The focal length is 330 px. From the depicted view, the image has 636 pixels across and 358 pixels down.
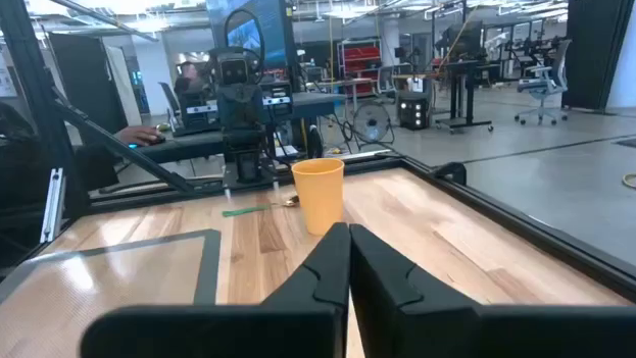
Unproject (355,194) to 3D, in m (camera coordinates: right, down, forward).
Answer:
(0.076, 0.031, 0.670)

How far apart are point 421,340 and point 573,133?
205.52 inches

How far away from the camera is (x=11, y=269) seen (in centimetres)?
49.5

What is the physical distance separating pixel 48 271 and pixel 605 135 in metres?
5.16

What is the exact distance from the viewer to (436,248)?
453 millimetres

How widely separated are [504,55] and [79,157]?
6.11 metres

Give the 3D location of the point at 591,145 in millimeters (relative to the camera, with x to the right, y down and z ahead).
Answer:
(2991, -368, 3591)

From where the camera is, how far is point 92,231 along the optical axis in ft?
2.02

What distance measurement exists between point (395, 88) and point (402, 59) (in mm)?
443

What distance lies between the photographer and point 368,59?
495.4cm

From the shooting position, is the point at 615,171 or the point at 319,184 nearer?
the point at 319,184

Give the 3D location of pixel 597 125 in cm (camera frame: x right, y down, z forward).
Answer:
(368.9, -70.0, 433.4)

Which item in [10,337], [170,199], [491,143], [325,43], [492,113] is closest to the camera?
[10,337]

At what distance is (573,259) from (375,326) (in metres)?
0.42

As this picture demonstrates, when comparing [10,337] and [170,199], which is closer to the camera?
[10,337]

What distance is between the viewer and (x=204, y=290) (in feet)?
1.35

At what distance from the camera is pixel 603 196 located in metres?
2.45

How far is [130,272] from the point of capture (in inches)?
18.27

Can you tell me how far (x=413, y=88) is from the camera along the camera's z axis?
506.5 centimetres

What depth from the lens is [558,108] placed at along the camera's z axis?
508.5cm

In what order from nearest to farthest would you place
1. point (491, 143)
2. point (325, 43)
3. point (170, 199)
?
point (170, 199) < point (491, 143) < point (325, 43)

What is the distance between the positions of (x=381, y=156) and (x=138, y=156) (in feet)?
1.84

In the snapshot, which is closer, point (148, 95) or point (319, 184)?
point (319, 184)
